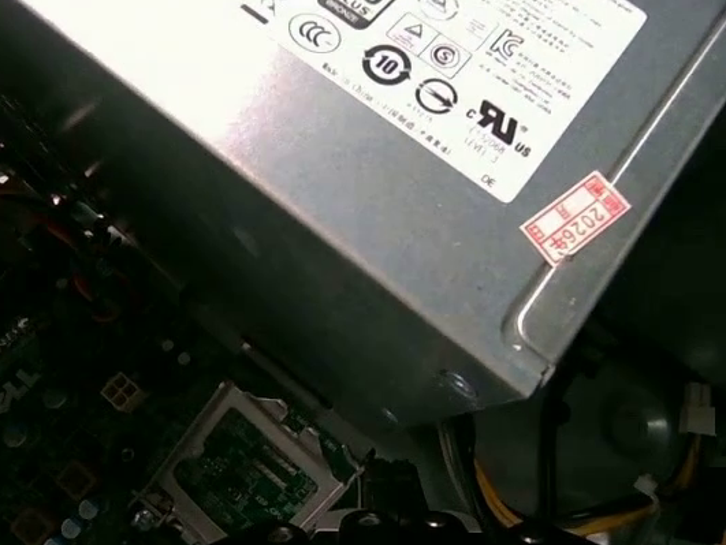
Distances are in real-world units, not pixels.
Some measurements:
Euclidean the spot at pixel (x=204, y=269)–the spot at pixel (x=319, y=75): 95mm
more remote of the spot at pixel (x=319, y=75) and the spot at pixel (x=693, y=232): The spot at pixel (x=693, y=232)
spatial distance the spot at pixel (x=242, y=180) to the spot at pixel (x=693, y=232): 141mm
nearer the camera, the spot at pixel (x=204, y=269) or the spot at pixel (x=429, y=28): The spot at pixel (x=429, y=28)
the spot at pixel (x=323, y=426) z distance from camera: 197mm
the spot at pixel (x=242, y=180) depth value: 69mm
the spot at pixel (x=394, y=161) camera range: 70mm
